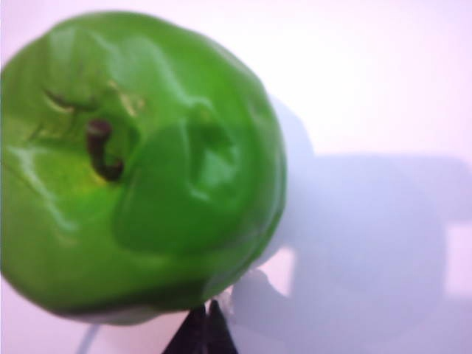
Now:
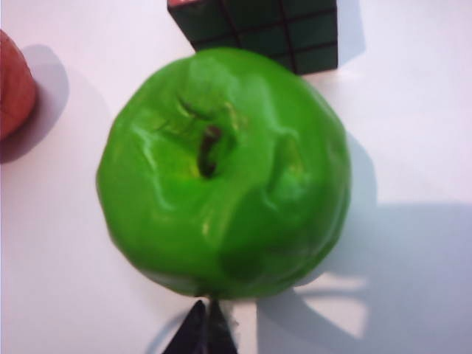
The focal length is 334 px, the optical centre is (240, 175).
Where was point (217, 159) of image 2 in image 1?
moved
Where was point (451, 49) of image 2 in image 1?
out of view
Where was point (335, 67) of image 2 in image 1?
out of view
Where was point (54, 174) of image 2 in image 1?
out of view
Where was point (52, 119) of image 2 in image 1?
out of view
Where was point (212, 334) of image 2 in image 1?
on the gripper
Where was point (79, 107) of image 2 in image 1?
out of view
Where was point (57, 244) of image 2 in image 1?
out of view
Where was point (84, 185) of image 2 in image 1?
out of view
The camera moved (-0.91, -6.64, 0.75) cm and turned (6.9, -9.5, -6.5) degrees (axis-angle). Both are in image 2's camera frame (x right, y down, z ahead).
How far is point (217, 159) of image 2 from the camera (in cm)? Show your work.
Same point in image 1: it moved, so can't triangulate
Estimated depth: about 8.6 cm
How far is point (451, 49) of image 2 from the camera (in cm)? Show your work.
Same point in image 1: out of view, so can't triangulate
Estimated depth: about 14.0 cm
